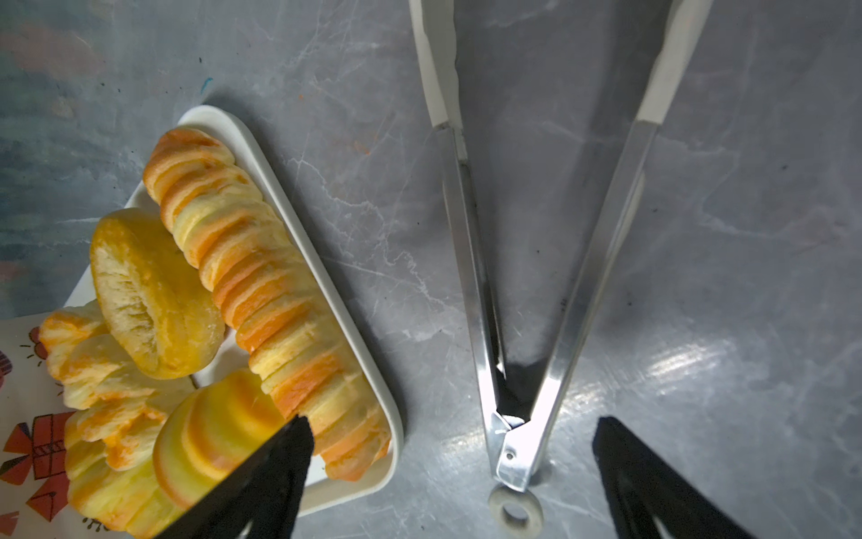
Which vertical direction in the frame gets the small ridged bun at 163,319 over to the white tray at 327,492?
Down
In this image, would the white tray at 327,492 be right or left of the small ridged bun?
Right
When the white tray at 327,492 is moved to the croissant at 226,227, is the motion up or down in the image?
Up
If the fingers spread to 2cm, is the croissant too wide for them?
Yep
